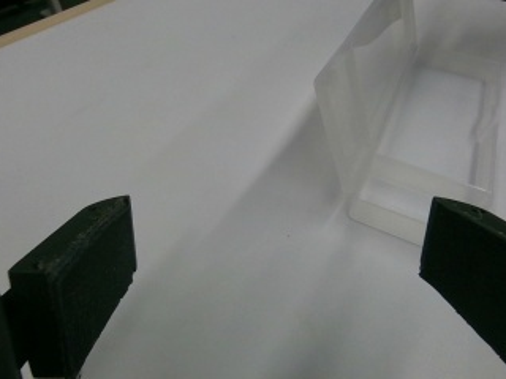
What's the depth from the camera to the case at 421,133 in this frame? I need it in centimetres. 26.6 centimetres
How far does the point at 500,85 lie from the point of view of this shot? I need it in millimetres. 311 millimetres
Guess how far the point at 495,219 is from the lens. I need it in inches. 3.2 inches
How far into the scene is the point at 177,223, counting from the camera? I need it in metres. 0.208 metres
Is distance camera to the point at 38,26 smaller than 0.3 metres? no
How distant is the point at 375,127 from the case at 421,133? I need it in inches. 2.1 inches
